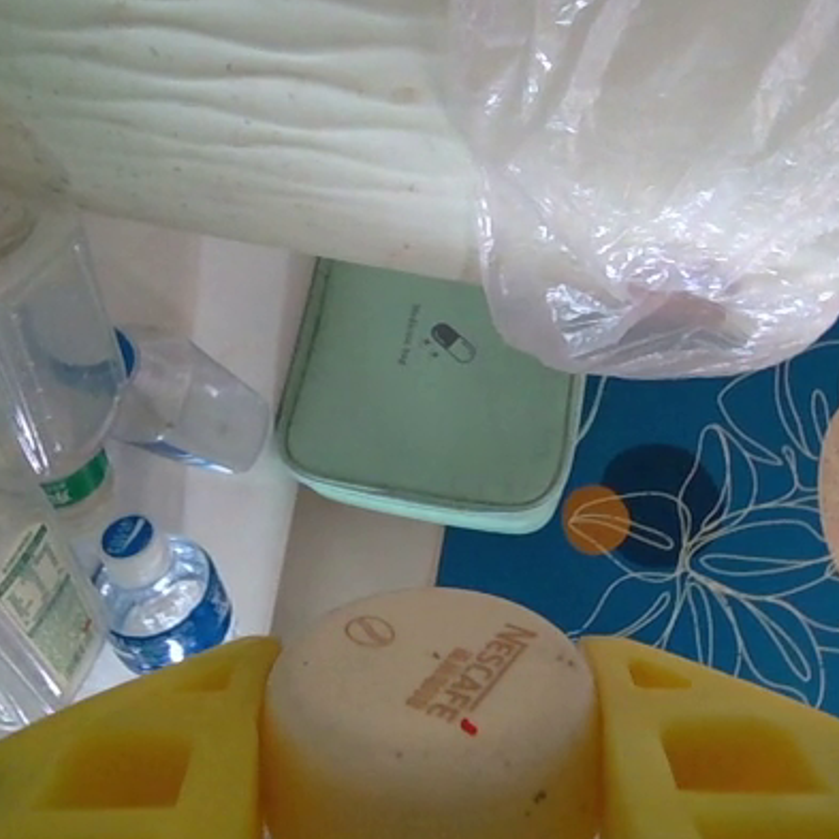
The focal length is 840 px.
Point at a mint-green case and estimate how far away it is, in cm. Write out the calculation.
Pixel: (415, 415)
Edges: (290, 368), (578, 431)
Size in the image = √((578 - 290)² + (431 - 368)²) = 295 px
Real size ≈ 23.0 cm
Depth = focal length × real size / size in the image = 840 × 23.0 / 295 = 65.5 cm
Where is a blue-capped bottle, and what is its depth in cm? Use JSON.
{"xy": [159, 583], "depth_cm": 41.3}
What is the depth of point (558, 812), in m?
0.071
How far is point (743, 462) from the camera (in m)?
0.742
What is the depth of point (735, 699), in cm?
7.4
